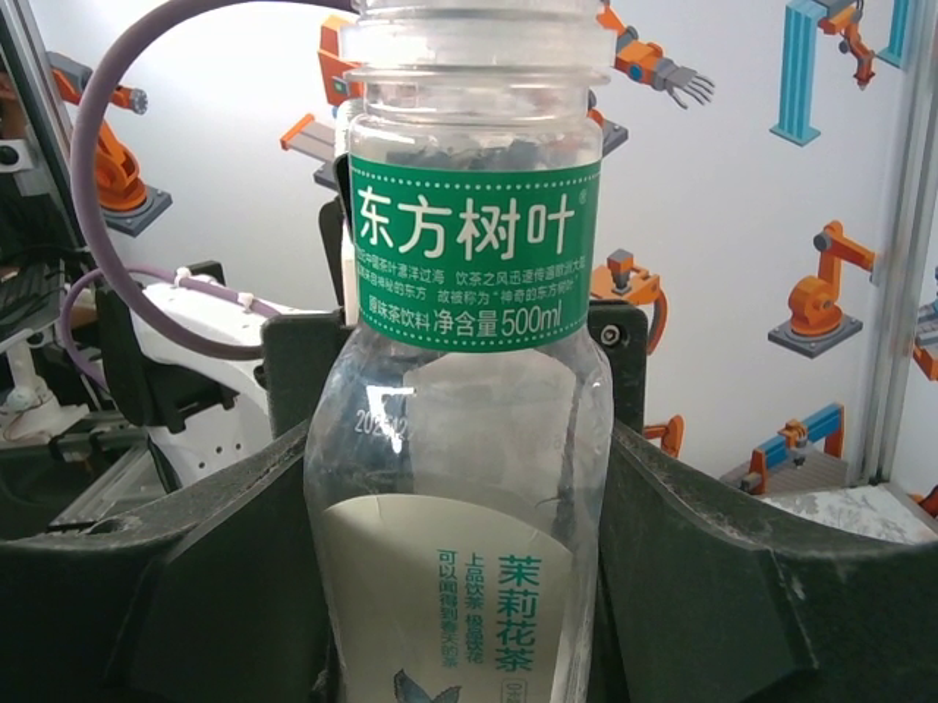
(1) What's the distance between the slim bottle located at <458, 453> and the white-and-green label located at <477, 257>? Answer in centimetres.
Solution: Just about 3.1 cm.
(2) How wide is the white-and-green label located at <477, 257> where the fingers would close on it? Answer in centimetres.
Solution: Looks like 2.7 cm.
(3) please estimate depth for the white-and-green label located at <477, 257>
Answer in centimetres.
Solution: Depth: 8.8 cm.
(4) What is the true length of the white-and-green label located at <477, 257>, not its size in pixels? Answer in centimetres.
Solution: 4.0 cm end to end.
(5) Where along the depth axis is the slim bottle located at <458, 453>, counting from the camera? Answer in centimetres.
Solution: Looks like 9.2 cm.
